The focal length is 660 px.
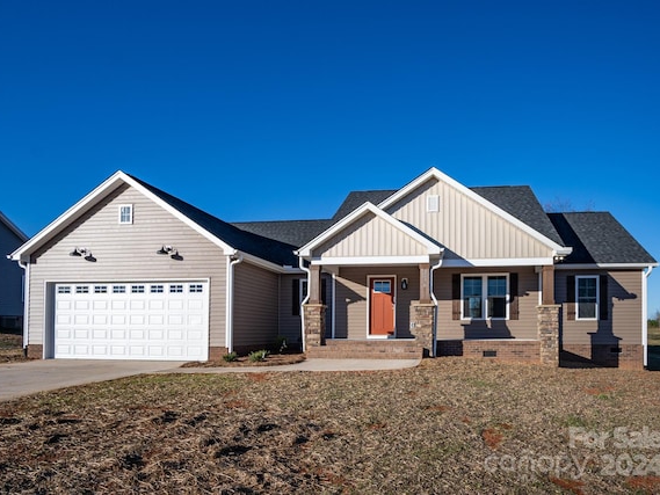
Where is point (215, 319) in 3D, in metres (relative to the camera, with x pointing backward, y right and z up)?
(-18.12, -3.17, -1.98)

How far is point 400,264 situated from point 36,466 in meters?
14.3

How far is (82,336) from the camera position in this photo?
19228 millimetres

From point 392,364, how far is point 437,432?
25.2 ft

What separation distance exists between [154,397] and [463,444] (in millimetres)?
5376

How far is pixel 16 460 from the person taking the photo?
263 inches

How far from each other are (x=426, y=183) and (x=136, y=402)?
12.4m

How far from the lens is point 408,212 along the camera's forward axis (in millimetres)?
20173

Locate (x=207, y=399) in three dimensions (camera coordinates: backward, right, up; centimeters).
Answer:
(-1047, -196, -242)

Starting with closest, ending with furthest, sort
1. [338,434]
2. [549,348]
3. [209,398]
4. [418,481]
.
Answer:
[418,481], [338,434], [209,398], [549,348]

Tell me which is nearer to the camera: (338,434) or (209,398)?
(338,434)

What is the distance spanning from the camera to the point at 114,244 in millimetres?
19090

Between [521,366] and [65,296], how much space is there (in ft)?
42.8

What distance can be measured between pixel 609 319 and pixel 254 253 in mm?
10824

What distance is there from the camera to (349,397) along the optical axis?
1065cm

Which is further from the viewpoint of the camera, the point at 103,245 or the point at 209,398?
the point at 103,245

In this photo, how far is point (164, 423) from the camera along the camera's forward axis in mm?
8508

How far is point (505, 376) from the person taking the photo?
13671 millimetres

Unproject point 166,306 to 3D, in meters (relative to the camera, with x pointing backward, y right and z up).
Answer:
(-18.67, -4.65, -1.68)

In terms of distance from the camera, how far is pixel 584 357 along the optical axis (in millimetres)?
19753

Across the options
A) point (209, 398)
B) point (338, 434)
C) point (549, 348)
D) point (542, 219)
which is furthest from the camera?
point (542, 219)

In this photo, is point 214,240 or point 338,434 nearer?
point 338,434

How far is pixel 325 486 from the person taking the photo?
6121mm
